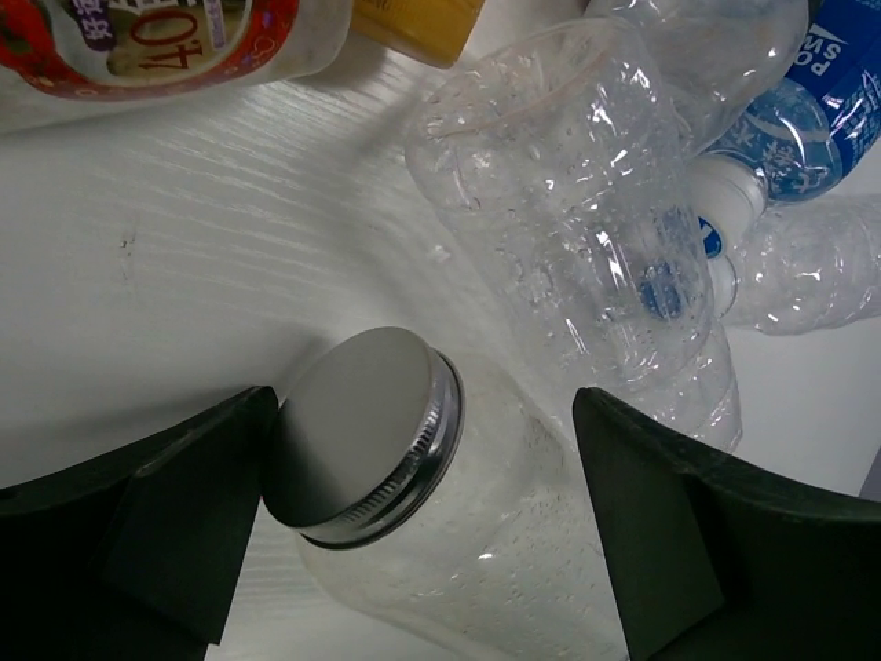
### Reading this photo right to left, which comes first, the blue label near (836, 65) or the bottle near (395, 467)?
the blue label

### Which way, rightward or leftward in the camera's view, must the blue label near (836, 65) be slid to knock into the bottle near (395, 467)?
leftward

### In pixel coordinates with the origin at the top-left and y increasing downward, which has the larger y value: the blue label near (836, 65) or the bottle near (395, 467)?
the bottle

